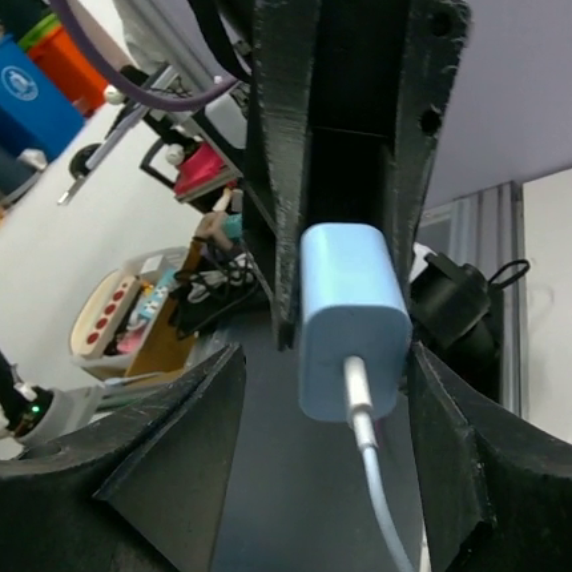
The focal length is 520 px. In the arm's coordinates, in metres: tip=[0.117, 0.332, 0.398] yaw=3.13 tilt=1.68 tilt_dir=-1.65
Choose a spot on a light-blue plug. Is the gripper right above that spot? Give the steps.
Light-blue plug: pixel (354, 309)
Spot straight below the gripper: (324, 354)
Gap right in the image ≈ 0.020 m
Gap up in the image ≈ -0.006 m (as if seen from straight overhead; perspective puts the point's pixel above the landing spot)
Image right, in the arm's axes = (cos(yaw), sin(yaw)) = (cos(3.13), sin(3.13)) = (-1.000, 0.012)
Image up, in the arm's axes = (-sin(yaw), cos(yaw)) = (-0.012, -1.000)
Move = gap right × image right + gap up × image up = 0.020 × (-1.000, 0.012) + (-0.006) × (-0.012, -1.000) = (-0.020, 0.006) m
Goal = tip + move = (0.117, 0.332) + (-0.020, 0.006) = (0.097, 0.338) m
Distance to move = √((-0.020)² + 0.006²) = 0.021 m
Lined up (within 0.02 m)? 0.021 ≥ 0.02, so no
